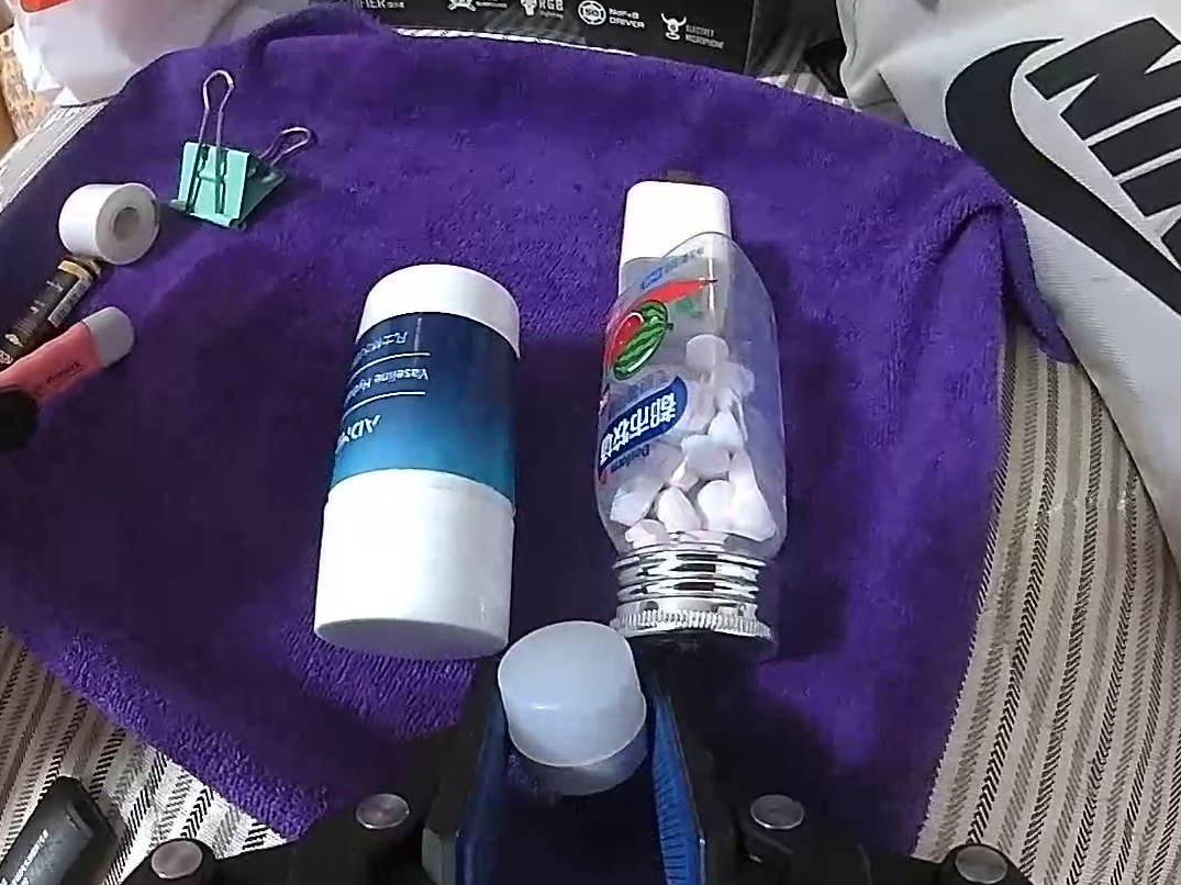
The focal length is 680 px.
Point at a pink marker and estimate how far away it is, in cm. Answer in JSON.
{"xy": [97, 342], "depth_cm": 16.0}
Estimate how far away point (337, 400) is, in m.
0.161
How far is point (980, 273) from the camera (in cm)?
13.2
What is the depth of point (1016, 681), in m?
0.129
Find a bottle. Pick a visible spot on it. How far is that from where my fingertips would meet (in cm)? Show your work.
Where the fingertips would meet: pixel (584, 699), depth: about 12.9 cm
Bottle: pixel (688, 461), depth: about 11.2 cm
Forward = object depth - fingertip depth = 11.2 - 12.9 = -1.7 cm
Right of the fingertips: about 1.7 cm
Down from the fingertips: about -4.5 cm
Total distance = sqrt(forward^2 + right^2 + down^2) = sqrt((-1.7)^2 + 1.7^2 + (-4.5)^2) = 5.1 cm
